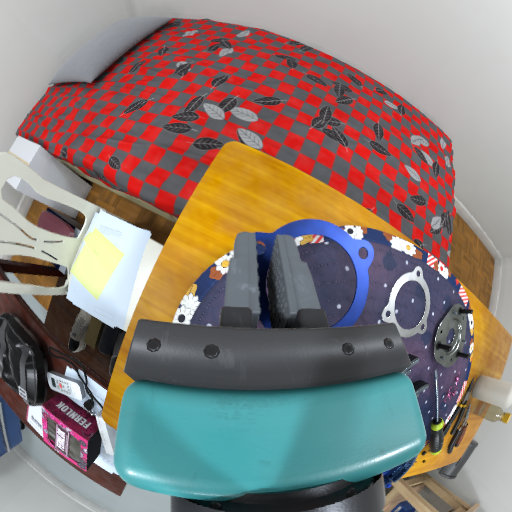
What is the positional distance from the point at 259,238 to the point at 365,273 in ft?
0.270

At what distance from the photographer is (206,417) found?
4.3 cm

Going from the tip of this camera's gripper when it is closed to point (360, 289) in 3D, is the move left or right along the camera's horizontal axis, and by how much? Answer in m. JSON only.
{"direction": "right", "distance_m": 0.073}

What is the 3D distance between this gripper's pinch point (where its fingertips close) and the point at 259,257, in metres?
0.009

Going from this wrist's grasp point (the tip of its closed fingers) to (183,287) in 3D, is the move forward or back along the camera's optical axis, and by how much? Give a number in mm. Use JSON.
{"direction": "forward", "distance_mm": 83}

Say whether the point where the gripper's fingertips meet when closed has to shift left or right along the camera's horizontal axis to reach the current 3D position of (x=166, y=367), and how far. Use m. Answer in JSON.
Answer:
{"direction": "left", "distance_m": 0.028}

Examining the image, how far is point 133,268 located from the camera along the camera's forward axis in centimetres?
55.2

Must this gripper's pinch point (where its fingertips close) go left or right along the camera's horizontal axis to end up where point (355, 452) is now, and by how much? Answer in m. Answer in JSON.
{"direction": "right", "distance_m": 0.023}

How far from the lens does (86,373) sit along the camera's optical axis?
1.112ft

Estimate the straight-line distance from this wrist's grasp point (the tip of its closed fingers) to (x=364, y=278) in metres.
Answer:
0.079

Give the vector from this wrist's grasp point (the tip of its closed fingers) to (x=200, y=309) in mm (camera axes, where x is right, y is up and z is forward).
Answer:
(-59, -52, 80)

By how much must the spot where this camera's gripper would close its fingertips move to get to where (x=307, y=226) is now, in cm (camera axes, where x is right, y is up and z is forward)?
(3.2, 2.2, 1.4)

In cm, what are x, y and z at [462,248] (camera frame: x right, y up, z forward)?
(163.0, 5.9, 118.0)

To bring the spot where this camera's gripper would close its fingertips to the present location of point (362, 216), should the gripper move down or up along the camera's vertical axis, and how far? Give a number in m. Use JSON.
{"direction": "up", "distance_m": 0.051}

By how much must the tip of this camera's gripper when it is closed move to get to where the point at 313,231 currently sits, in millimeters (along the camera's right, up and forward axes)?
(36, 18, 14)

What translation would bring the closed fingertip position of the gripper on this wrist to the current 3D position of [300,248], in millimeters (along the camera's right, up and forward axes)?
(44, 9, 99)

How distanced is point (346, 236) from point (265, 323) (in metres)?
0.083

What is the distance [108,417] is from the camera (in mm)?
180

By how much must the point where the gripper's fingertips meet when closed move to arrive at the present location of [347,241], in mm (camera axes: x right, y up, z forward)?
(62, 12, 16)

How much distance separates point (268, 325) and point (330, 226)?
8.0 centimetres
